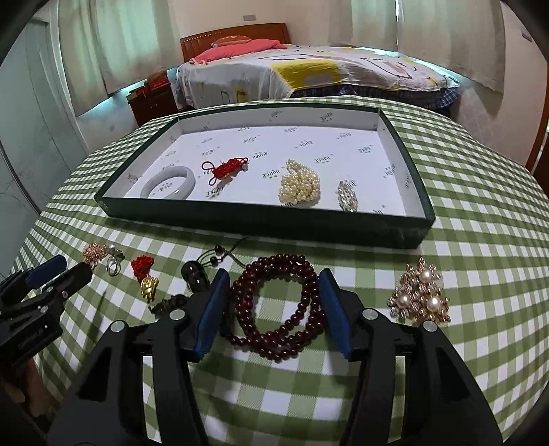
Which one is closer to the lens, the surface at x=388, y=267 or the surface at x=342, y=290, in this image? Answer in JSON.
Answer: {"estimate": "surface at x=342, y=290"}
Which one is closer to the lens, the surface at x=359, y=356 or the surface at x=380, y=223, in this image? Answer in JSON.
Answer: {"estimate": "surface at x=359, y=356"}
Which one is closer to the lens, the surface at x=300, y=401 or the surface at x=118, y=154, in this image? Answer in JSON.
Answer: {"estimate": "surface at x=300, y=401"}
